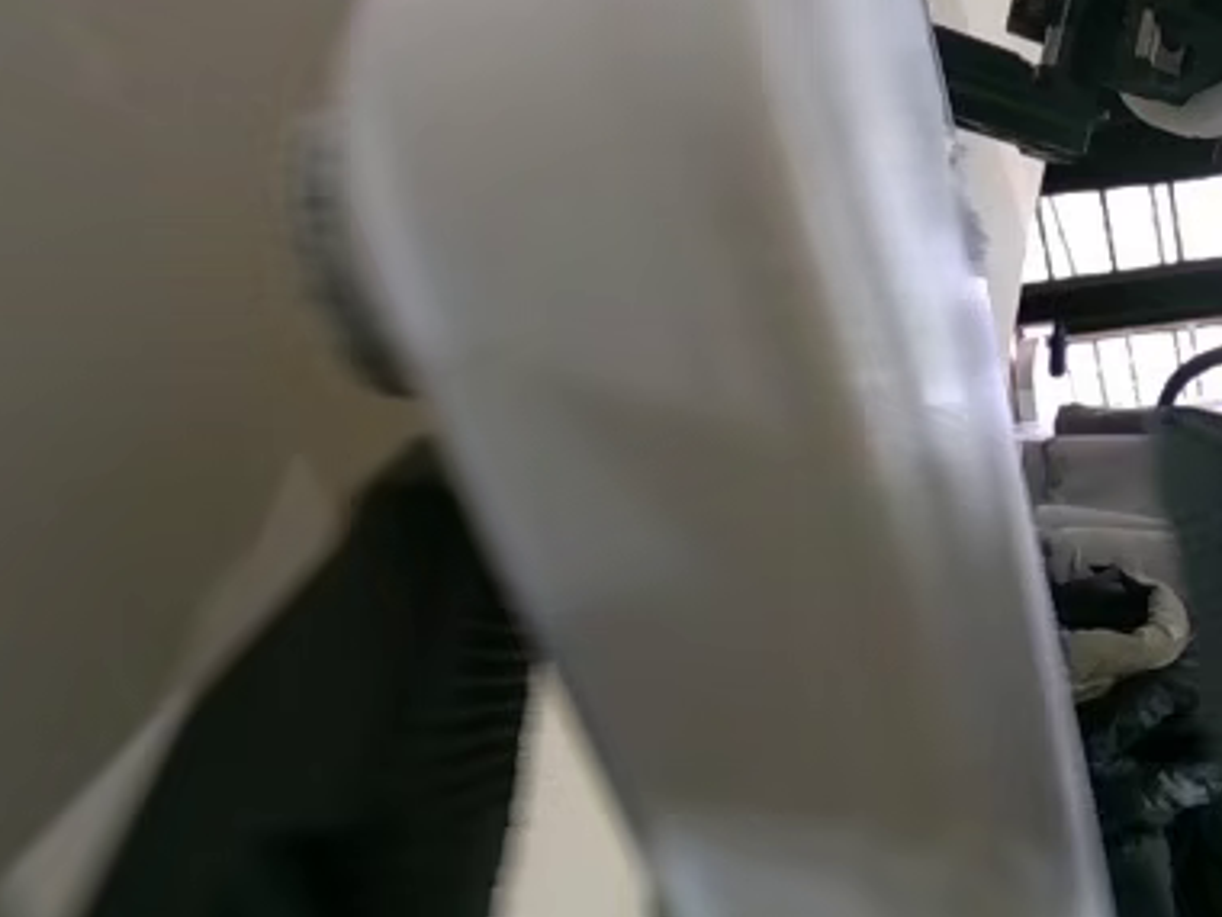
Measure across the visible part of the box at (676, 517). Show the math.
True size ~ 3.1 cm
Edges: (493, 560), (1013, 439)
Size in pixels = sqrt((1013 - 493)**2 + (560 - 439)**2) = 534 px
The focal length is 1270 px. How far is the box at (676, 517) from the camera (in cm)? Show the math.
Distance = focal length * true size / size in pixels = 1270 * 3.1 / 534 = 7.4 cm
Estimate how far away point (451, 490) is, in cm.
7.9
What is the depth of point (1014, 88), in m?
0.257
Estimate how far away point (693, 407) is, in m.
0.068
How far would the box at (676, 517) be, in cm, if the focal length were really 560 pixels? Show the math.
Distance = focal length * true size / size in pixels = 560 * 3.1 / 534 = 3.3 cm
